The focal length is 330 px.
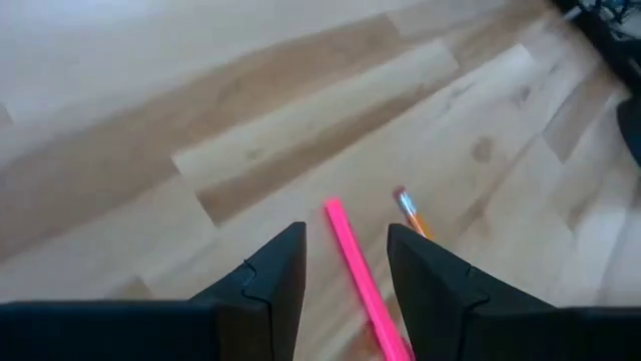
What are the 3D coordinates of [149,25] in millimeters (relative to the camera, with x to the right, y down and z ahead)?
(-102, -93, 189)

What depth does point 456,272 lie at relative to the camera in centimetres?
7.0

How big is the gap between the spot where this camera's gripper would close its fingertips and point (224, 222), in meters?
0.084

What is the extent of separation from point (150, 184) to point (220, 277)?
2.26 inches

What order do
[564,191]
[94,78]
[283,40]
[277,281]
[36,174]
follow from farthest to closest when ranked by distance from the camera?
1. [564,191]
2. [283,40]
3. [94,78]
4. [36,174]
5. [277,281]

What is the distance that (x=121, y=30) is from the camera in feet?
0.593

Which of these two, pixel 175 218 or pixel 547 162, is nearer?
pixel 175 218

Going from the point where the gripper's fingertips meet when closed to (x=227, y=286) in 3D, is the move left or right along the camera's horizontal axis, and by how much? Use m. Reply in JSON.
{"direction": "left", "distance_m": 0.029}

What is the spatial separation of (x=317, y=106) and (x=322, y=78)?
2.5 centimetres

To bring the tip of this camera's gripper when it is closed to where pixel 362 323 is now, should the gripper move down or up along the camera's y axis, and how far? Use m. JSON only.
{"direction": "down", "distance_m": 0.058}

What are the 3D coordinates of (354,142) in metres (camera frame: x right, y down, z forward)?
(0.021, -0.028, 0.223)

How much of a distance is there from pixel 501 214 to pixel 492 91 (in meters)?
0.135

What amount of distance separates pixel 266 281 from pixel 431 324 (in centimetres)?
4.0

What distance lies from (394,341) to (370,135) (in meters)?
0.132

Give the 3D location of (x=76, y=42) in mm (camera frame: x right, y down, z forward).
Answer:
(-129, -74, 168)

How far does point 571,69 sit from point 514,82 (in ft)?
0.519

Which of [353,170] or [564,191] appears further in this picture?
[564,191]

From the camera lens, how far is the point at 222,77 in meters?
0.197

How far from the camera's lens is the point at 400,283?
93mm

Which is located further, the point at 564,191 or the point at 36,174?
the point at 564,191

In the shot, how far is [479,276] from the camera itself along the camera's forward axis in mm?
68

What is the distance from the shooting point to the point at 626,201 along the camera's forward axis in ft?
1.207

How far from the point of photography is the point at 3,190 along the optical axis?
0.134m

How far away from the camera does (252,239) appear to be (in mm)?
170

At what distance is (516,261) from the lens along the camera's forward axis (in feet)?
0.821

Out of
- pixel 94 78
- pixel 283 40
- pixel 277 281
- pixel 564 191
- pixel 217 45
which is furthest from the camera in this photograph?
pixel 564 191

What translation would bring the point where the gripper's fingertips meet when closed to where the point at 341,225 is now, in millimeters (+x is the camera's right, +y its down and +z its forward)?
(1, 6, 83)
